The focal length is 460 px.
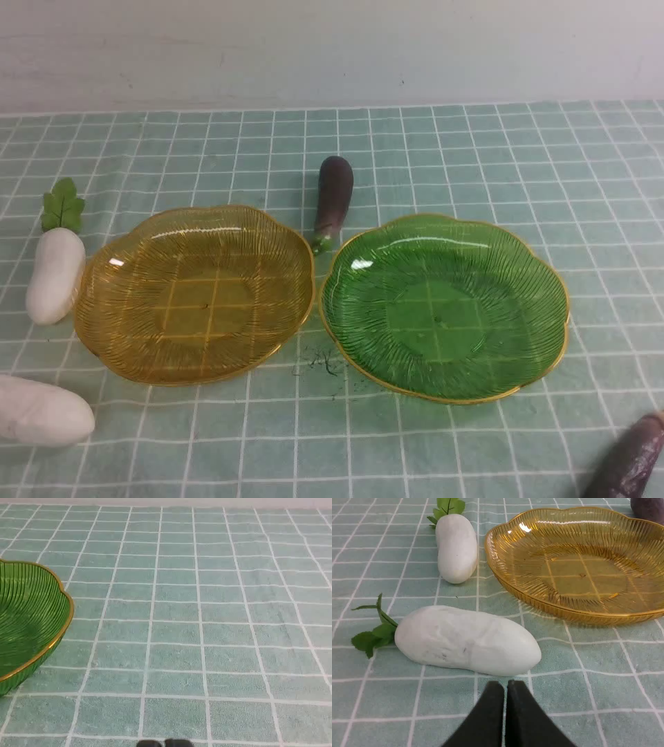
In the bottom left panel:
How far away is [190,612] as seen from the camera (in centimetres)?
46.6

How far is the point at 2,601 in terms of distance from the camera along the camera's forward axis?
45.4cm

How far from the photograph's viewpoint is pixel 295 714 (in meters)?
0.337

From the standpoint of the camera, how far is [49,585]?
1.444 ft

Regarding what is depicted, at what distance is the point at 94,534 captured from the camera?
2.133ft

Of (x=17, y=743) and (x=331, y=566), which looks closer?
(x=17, y=743)

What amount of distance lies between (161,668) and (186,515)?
397mm

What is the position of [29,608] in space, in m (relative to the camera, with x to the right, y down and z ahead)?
(-0.131, -0.013, 0.444)

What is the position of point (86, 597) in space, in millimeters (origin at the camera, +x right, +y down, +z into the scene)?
(-84, -26, 488)

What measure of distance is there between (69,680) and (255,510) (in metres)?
0.498

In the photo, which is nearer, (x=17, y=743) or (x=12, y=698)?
(x=17, y=743)

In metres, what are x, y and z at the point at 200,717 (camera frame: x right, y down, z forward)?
(0.024, 0.068, 0.332)

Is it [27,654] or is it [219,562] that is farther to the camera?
[219,562]

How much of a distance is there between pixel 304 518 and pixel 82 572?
0.362 m

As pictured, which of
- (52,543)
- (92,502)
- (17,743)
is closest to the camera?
(17,743)

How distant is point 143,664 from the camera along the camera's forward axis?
38.7 centimetres

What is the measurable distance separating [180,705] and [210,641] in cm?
9.4

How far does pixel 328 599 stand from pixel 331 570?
0.253 ft

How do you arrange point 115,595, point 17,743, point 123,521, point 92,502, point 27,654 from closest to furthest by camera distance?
point 17,743 < point 27,654 < point 115,595 < point 123,521 < point 92,502

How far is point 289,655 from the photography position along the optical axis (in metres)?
0.402

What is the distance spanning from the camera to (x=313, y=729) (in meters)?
0.325

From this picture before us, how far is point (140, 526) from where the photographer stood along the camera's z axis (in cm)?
67.9

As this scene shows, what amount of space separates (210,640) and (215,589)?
10.3 cm
